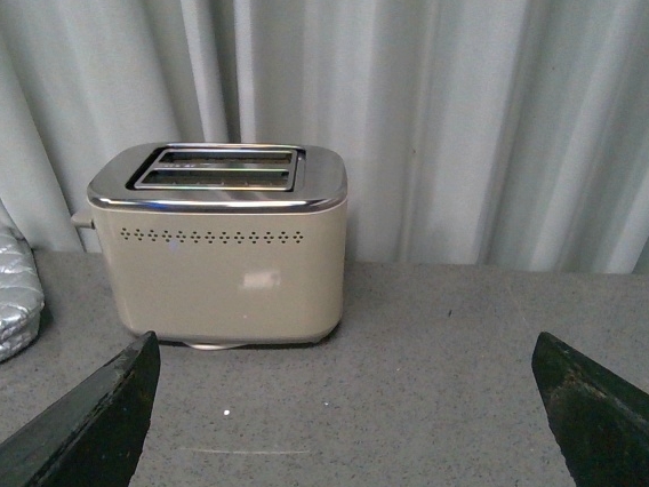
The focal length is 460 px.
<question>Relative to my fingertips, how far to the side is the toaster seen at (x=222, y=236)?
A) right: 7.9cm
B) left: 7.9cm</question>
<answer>B) left: 7.9cm</answer>
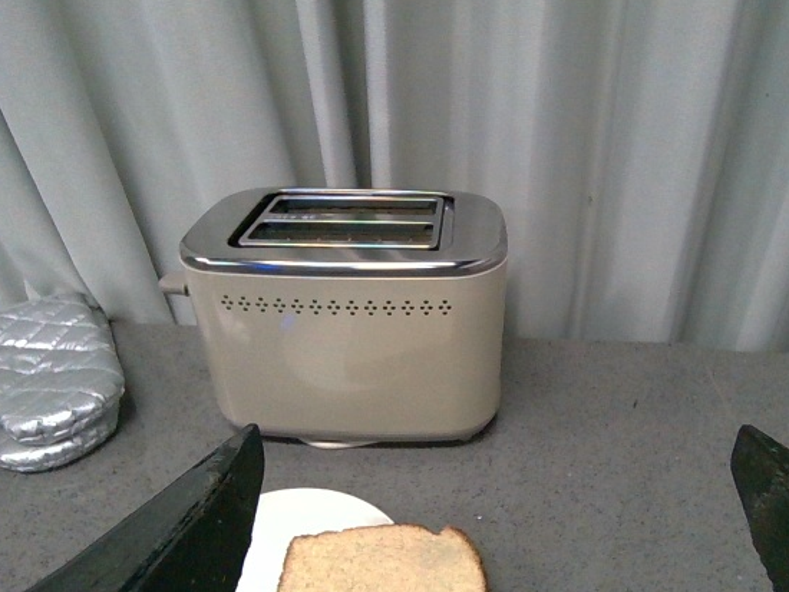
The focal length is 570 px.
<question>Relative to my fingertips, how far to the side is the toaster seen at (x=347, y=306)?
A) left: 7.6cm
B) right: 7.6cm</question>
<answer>A) left: 7.6cm</answer>
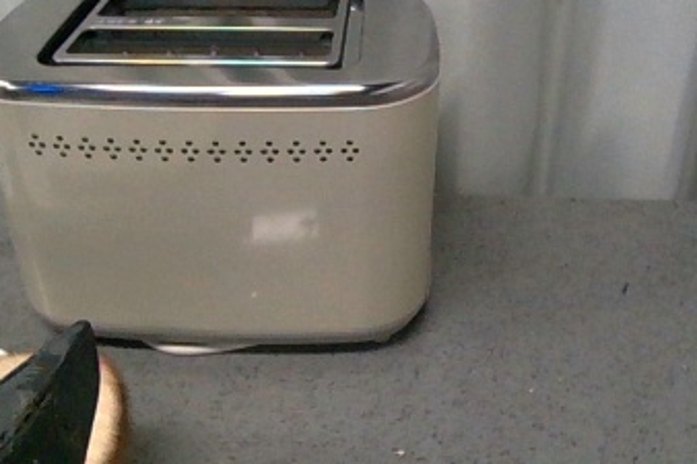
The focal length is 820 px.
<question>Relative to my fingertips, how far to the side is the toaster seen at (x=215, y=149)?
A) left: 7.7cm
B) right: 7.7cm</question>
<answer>A) left: 7.7cm</answer>
